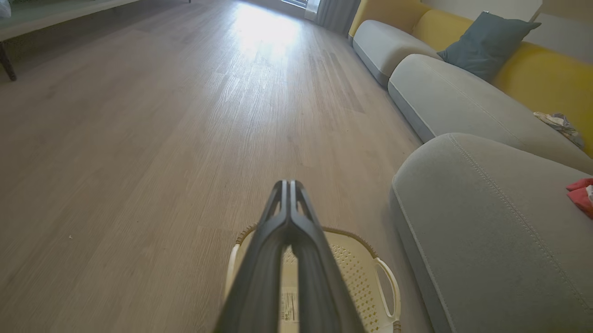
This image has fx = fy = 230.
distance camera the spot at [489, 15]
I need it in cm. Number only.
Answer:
149.8
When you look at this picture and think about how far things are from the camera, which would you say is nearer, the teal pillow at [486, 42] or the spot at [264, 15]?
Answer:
teal pillow at [486, 42]
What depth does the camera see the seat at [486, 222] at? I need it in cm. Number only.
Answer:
42.9
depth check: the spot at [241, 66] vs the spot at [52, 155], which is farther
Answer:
spot at [241, 66]
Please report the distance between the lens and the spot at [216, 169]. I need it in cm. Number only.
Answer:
70.9
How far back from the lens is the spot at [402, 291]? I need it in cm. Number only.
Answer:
58.8
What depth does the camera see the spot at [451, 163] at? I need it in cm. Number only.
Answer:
54.3
